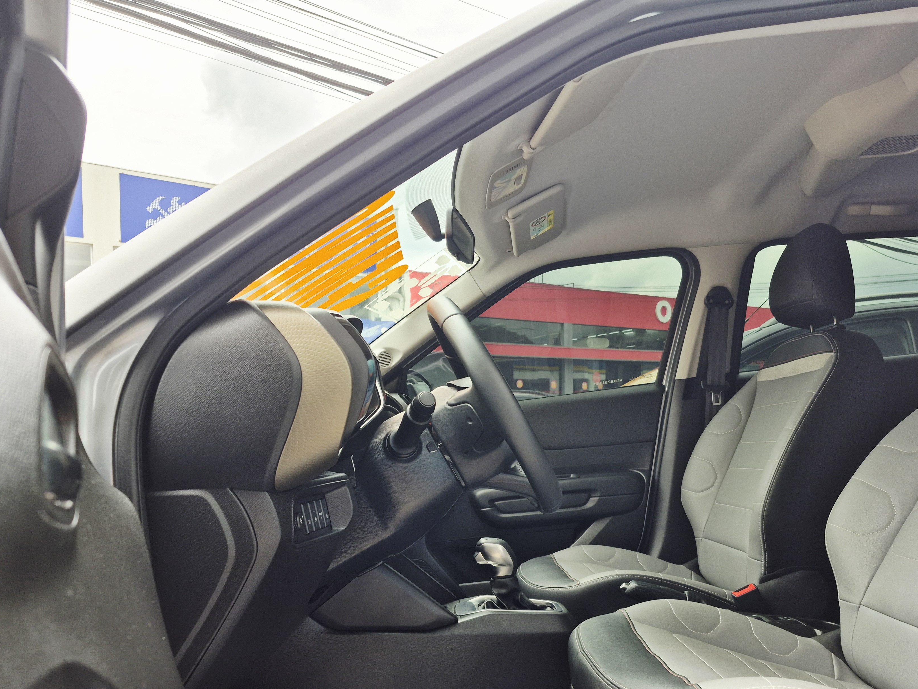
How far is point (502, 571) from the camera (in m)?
1.385
